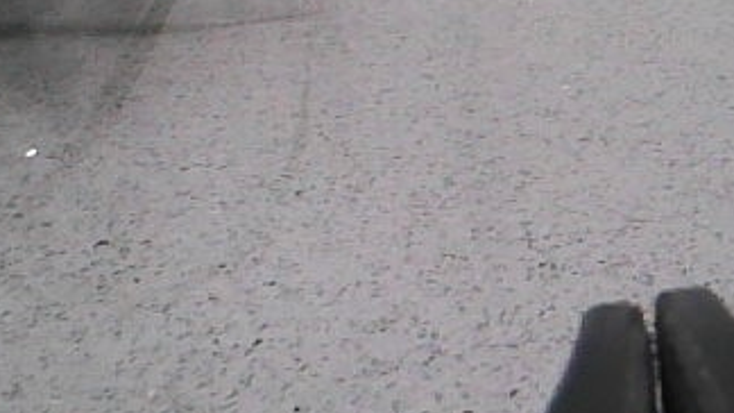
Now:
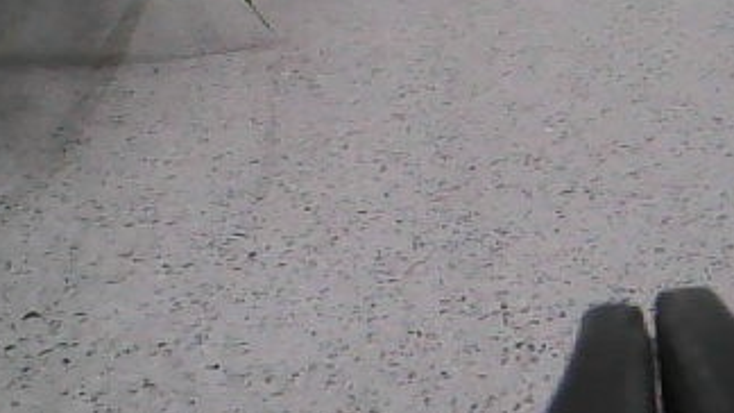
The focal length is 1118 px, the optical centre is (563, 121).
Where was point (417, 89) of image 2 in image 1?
[444, 53]
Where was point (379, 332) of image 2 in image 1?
[416, 255]
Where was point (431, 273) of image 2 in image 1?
[461, 207]
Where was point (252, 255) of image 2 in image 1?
[298, 193]
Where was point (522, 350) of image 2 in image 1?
[545, 269]
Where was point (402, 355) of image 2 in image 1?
[437, 274]
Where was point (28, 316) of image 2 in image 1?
[99, 244]
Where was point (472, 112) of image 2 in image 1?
[495, 72]
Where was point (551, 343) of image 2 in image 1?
[571, 263]
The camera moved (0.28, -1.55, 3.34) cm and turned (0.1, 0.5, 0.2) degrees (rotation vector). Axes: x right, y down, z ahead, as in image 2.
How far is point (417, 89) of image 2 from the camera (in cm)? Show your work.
Same point in image 1: (444, 53)
Lens distortion: small
Corrected for the turn = (444, 53) rotated by (-0.1, -0.5, -0.2) degrees = (434, 55)
Parallax in y = 55 - 89 = -34 px
Pixels from centre = 55 - 121 = -66 px
Depth = (focal length * move down - pixels from centre * move ahead) / parallax = (1118 * (-1.55) - (-66) * 3.34) / (-34) = (-1732.9 - (-220.44)) / (-34) = -1512.46 / (-34) = 44.5 cm
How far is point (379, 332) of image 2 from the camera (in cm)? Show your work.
Same point in image 1: (416, 255)
Lens distortion: small
Corrected for the turn = (416, 255) rotated by (-0.1, -0.5, -0.2) degrees = (407, 258)
Parallax in y = 258 - 332 = -74 px
Pixels from centre = 258 - 121 = 137 px
Depth = (focal length * move down - pixels from centre * move ahead) / parallax = (1118 * (-1.55) - 137 * 3.34) / (-74) = (-1732.9 - 457.58) / (-74) = -2190.48 / (-74) = 29.6 cm
